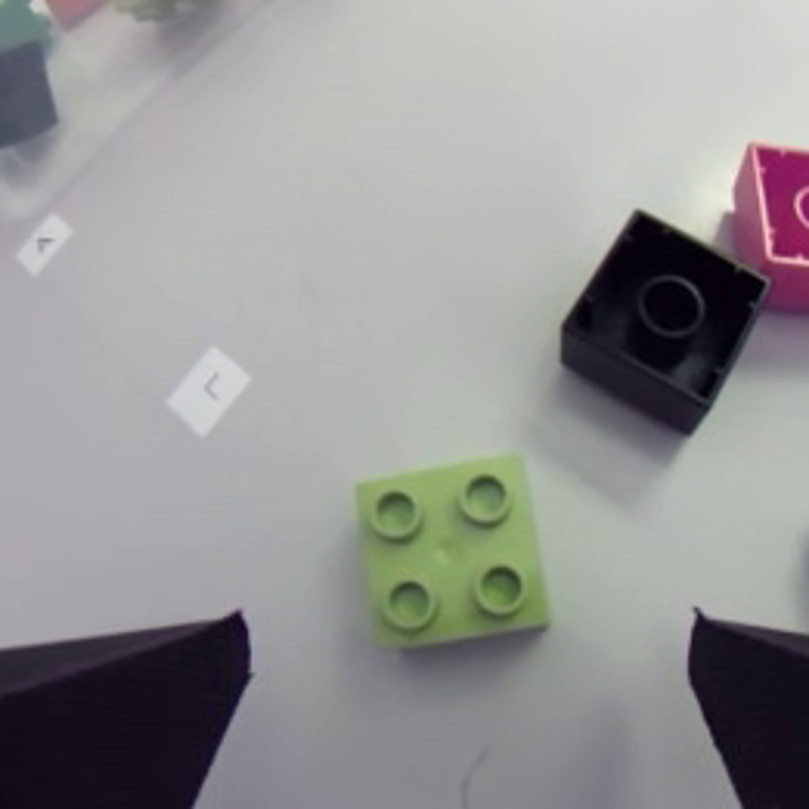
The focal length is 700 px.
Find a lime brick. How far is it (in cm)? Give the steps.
Location: (444, 519)
Opposite edges: (367, 567), (535, 539)
Apparent size = √((535 − 367)² + (567 − 539)²) = 170 px
Actual size ≈ 3.0 cm
Depth = focal length × actual size ÷ apparent size = 700 × 3.0 ÷ 170 = 12.4 cm
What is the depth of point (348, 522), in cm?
14.7
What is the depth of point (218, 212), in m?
0.171
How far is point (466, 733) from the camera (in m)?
0.133
